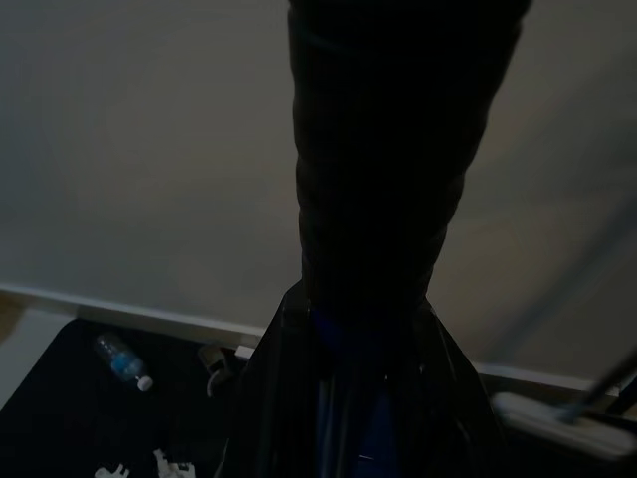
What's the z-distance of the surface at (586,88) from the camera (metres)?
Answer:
0.331
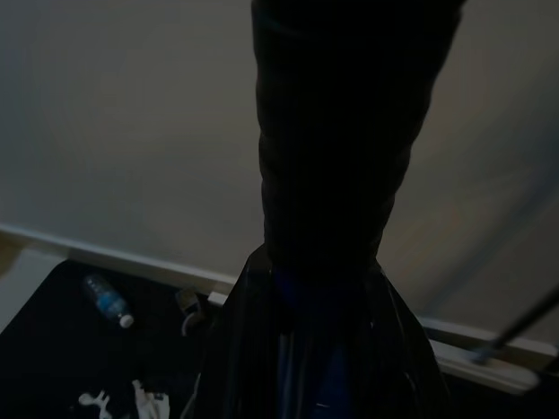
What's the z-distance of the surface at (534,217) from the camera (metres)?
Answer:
0.449
